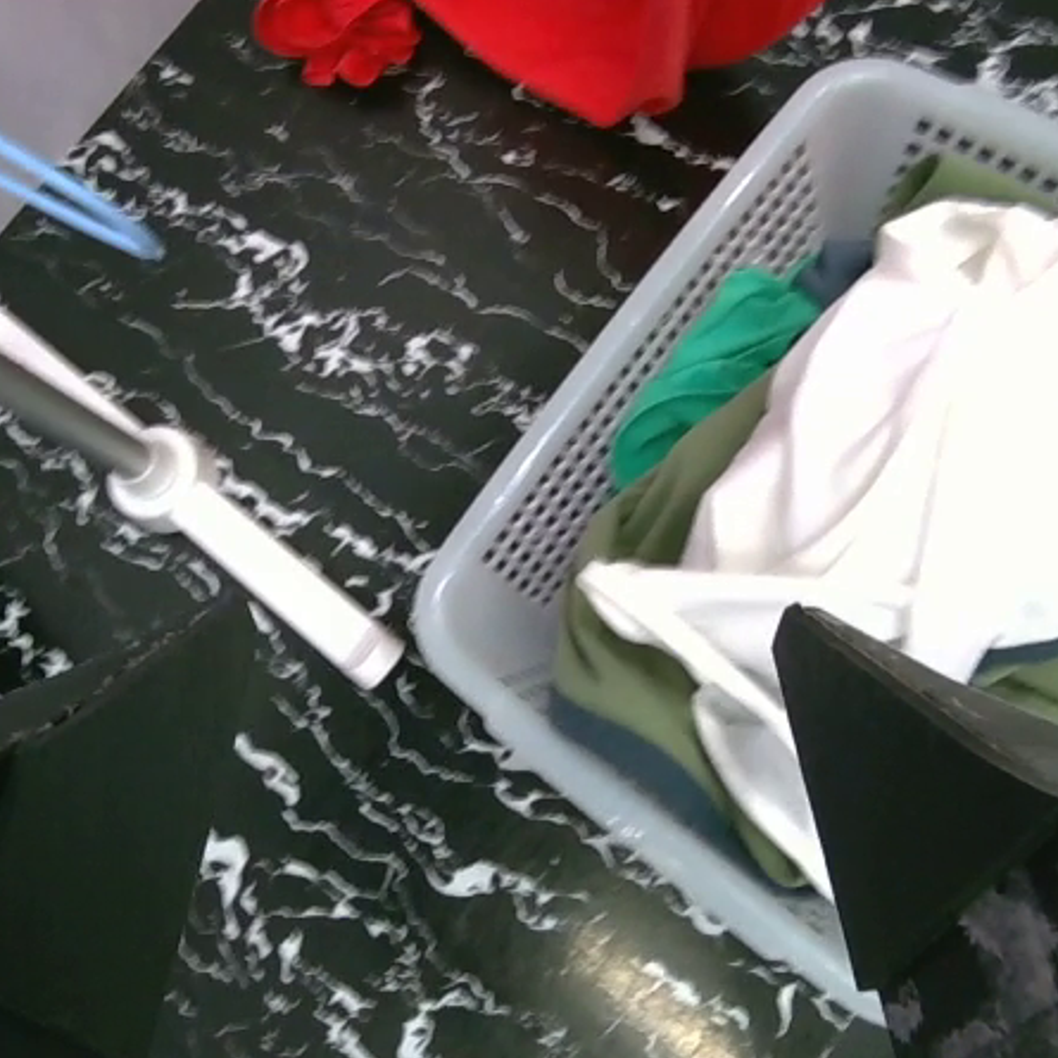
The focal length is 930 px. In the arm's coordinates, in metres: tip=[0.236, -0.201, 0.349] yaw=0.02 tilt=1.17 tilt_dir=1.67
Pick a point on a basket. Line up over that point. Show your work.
Basket: pixel (814, 181)
Where the gripper would land: (621, 720)
Offset right in the picture: about 0.097 m
Offset up in the picture: about 0.263 m
Picture right, in the arm's axes = (cos(yaw), sin(yaw)) = (cos(0.02), sin(0.02)) = (1.000, 0.020)
Picture up, in the arm's axes = (-sin(yaw), cos(yaw)) = (-0.020, 1.000)
Move = offset right * picture right + offset up * picture up = 0.097 * (1.000, 0.020) + 0.263 * (-0.020, 1.000) = (0.092, 0.265) m
Target = tip + move = (0.236, -0.201) + (0.092, 0.265) = (0.328, 0.064) m
Distance to move = sqrt(0.092^2 + 0.265^2) = 0.281 m
Lined up to begin with (within 0.02 m)? 0.281 >= 0.02, so no
